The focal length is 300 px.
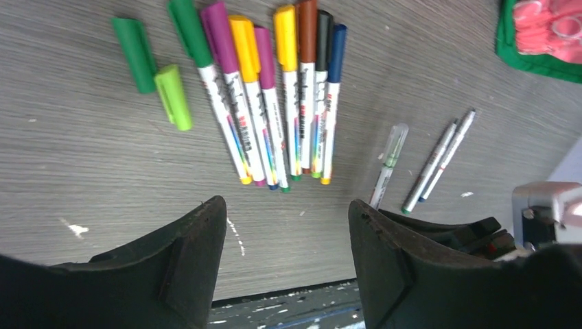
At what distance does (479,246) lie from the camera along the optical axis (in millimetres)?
210

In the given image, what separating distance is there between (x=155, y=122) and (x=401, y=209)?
319 mm

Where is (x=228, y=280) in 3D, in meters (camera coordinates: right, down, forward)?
(-0.065, 0.119, 0.308)

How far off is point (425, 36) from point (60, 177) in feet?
1.004

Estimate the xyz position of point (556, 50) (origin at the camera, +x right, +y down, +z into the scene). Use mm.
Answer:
(271, -118, 299)

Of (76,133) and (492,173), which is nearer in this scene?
(76,133)

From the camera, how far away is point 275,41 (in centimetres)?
20.3

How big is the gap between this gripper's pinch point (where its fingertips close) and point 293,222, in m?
0.164

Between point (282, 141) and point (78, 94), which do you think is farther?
point (282, 141)

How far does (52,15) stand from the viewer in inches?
5.83

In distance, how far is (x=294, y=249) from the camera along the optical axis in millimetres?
330

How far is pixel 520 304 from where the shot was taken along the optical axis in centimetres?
4.2

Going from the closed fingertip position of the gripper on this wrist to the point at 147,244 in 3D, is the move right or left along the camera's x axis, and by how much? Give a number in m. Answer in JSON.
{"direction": "left", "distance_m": 0.039}

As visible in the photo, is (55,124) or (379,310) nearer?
(379,310)

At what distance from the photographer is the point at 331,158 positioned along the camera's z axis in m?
0.275

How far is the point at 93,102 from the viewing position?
0.573 ft

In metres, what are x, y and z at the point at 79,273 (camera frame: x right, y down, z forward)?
(-0.033, 0.017, 0.045)

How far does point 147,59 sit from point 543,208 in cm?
24.1

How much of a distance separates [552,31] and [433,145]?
149 mm

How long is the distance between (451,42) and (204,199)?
272mm

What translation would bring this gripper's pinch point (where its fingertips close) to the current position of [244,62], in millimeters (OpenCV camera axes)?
(-28, -86, 43)

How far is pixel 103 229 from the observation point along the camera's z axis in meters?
0.217

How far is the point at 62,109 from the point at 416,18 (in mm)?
270

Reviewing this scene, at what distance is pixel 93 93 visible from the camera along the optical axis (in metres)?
0.172

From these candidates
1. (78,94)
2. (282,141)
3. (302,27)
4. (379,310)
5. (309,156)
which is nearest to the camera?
(379,310)

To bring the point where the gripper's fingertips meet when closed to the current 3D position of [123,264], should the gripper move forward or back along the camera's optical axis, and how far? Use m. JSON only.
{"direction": "back", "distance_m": 0.086}

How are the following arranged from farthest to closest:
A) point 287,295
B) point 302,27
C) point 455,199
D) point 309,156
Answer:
point 455,199
point 287,295
point 309,156
point 302,27
